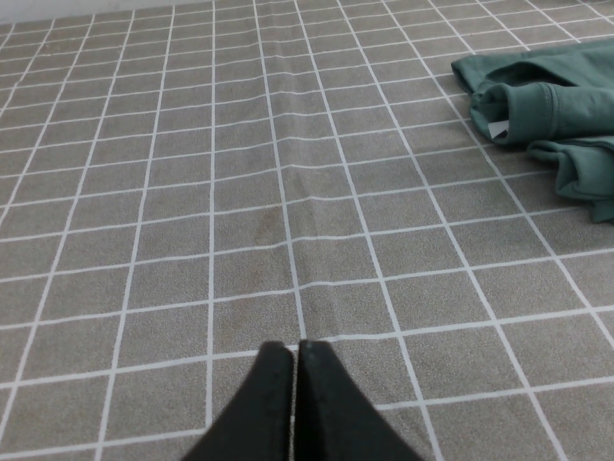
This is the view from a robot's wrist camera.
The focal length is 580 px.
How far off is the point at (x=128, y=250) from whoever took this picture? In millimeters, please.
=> 356mm.
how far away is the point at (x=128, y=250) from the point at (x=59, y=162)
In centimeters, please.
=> 13.6cm.
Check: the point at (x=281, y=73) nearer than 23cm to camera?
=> Nope.
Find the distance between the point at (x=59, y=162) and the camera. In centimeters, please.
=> 44.3cm.
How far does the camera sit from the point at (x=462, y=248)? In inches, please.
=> 13.3in.
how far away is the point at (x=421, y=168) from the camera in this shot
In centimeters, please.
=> 40.4cm.
